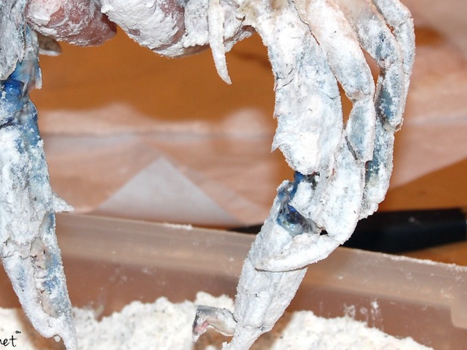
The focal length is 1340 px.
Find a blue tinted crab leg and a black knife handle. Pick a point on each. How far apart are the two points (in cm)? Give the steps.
Blue tinted crab leg: pixel (300, 149), depth ≈ 41.7 cm
Black knife handle: pixel (401, 231), depth ≈ 53.4 cm
Difference in the image plane ≈ 6.3 cm
Depth difference = 53.4 − 41.7 = 11.7 cm
Distance = √(difference in the image plane² + depth difference²) = √(6.3² + 11.7²) = 13.3 cm
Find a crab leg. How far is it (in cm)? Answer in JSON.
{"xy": [387, 54], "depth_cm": 41.9}
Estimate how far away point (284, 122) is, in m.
0.418
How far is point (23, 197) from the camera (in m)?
0.446
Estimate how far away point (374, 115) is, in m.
0.418
